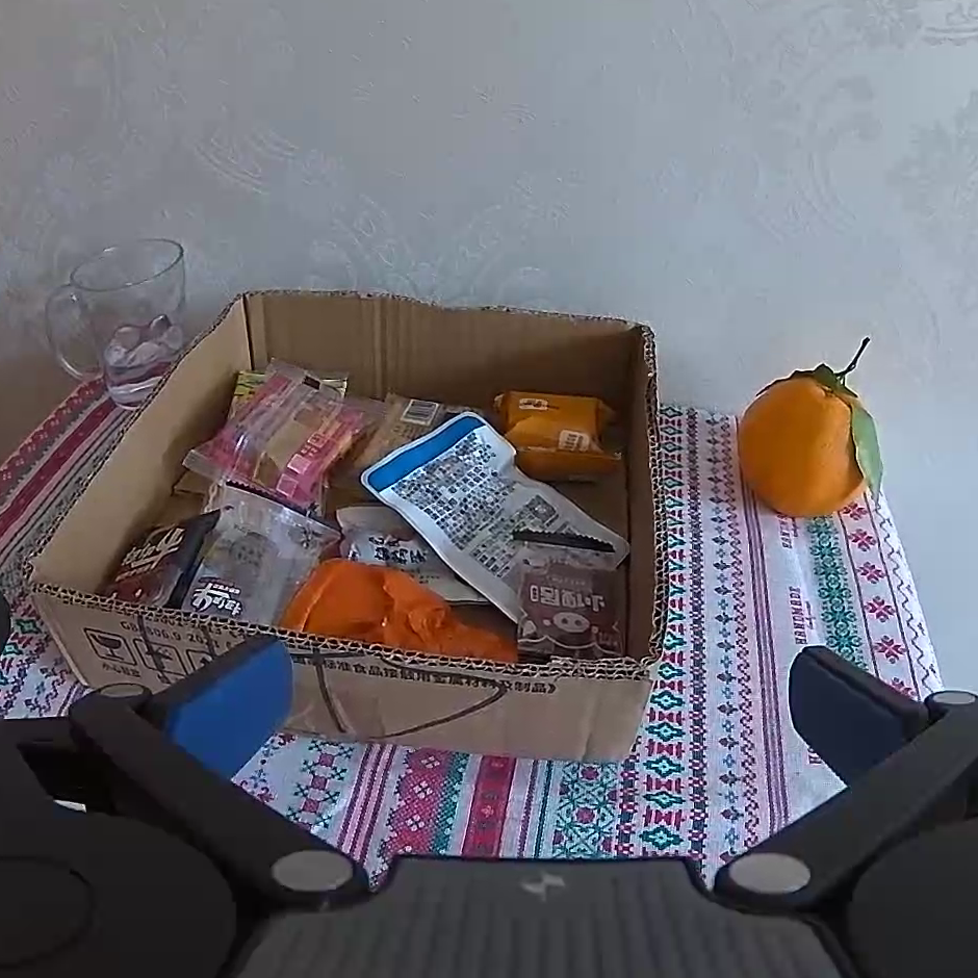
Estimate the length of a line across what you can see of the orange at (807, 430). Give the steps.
Real size ≈ 8.4 cm
Opposite edges: (801, 371), (816, 518)
Apparent size = sqrt((816 - 801)^2 + (518 - 371)^2) = 148 px
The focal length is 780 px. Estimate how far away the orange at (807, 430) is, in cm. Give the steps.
Distance = focal length * real size / apparent size = 780 * 8.4 / 148 = 44.3 cm
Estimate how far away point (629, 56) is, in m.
0.39
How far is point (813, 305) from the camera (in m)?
0.47
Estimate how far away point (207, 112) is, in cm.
42.9
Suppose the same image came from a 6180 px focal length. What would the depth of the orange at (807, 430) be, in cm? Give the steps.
Distance = focal length * real size / apparent size = 6180 * 8.4 / 148 = 350.8 cm
